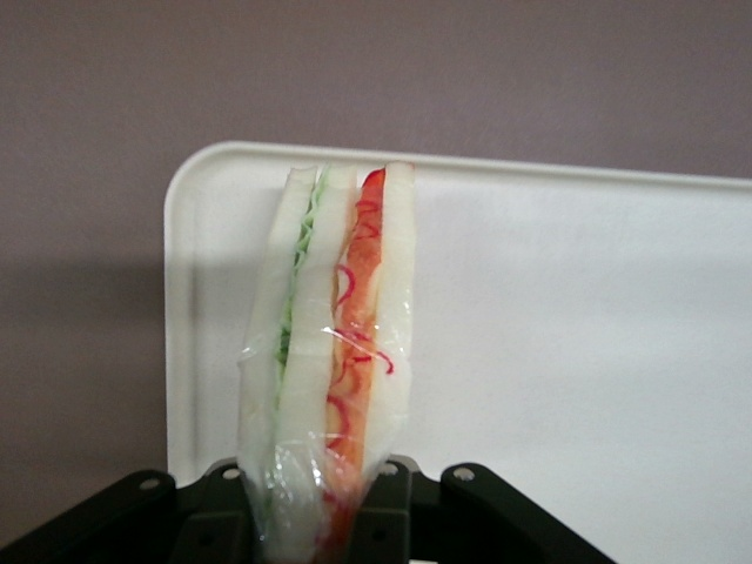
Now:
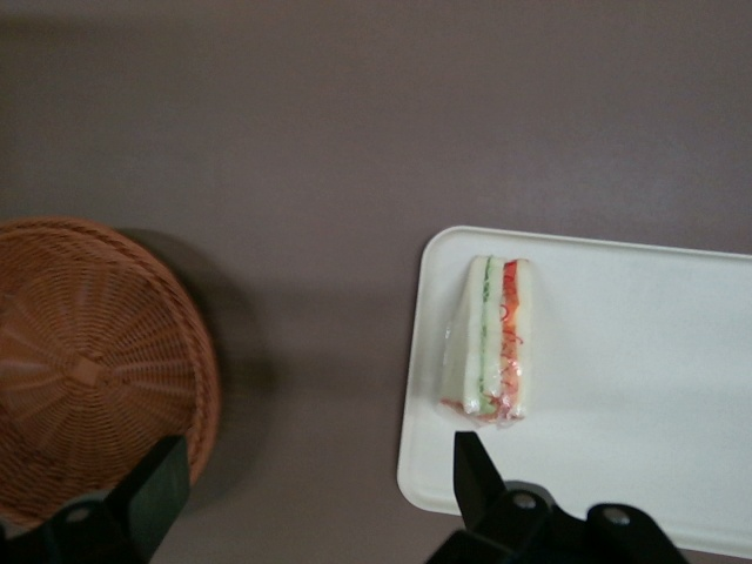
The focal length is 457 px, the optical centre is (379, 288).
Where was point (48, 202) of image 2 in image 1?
out of view
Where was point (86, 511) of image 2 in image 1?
on the gripper
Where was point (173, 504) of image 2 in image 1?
on the gripper
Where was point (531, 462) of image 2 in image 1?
hidden
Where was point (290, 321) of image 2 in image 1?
out of view
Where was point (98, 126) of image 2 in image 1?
out of view
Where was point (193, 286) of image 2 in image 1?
out of view
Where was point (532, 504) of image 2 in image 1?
on the gripper
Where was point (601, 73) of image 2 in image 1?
out of view
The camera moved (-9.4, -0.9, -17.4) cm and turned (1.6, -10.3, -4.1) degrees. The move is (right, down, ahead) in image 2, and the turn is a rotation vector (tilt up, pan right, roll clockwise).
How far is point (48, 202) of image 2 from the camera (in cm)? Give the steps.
In image 1: out of view, so can't triangulate
Depth by eye ≈ 43.9 cm
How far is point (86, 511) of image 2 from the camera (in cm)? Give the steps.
In image 1: it moves with the camera, so can't triangulate
Depth by eye ≈ 10.1 cm
